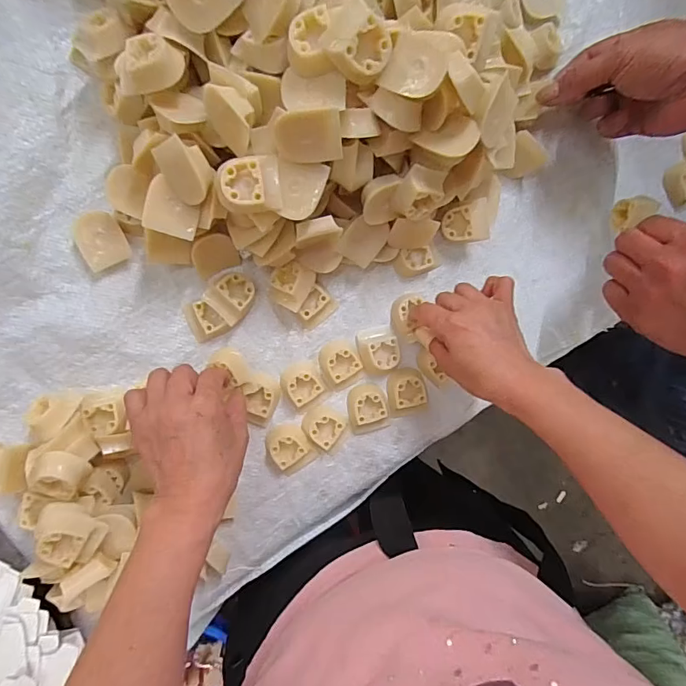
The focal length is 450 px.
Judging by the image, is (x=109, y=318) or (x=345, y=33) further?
(x=109, y=318)

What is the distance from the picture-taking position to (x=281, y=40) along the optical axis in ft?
1.046

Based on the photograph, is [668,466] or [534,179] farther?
[534,179]

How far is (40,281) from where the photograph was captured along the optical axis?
1.304 feet

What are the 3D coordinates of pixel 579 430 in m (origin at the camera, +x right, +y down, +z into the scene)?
(0.165, 0.061, 0.313)

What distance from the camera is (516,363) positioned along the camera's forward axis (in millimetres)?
351

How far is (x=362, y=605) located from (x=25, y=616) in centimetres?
30.1

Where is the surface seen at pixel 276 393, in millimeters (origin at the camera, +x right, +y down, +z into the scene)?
(-64, 49, 434)

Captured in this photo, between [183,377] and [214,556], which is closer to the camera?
[183,377]

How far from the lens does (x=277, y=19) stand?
309 millimetres

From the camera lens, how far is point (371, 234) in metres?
0.398

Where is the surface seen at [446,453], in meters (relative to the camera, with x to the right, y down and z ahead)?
(0.279, 0.297, 1.210)

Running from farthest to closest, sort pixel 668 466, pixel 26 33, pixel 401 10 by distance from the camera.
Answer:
pixel 26 33 > pixel 401 10 > pixel 668 466

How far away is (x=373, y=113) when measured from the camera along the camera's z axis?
32.7cm

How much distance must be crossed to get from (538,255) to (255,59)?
0.318 m

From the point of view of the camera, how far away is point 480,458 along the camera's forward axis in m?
1.212

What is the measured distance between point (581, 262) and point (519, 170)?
11.9 centimetres

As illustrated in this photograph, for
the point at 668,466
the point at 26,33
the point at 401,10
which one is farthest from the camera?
the point at 26,33

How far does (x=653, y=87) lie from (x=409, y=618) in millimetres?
420

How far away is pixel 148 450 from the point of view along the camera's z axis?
325 millimetres

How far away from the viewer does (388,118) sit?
0.329 meters

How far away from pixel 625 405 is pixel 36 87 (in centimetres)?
72.8

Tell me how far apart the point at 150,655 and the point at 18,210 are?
0.359 meters
